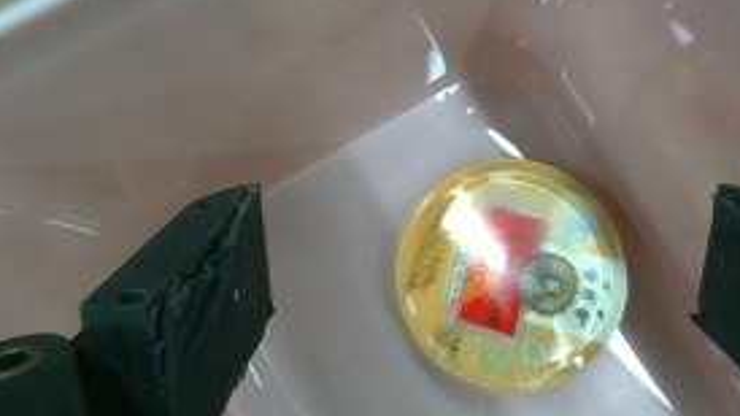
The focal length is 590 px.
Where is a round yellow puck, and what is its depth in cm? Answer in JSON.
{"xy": [511, 263], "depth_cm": 18.5}
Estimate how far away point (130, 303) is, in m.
0.063
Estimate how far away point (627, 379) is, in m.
0.195
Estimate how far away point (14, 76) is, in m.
0.097
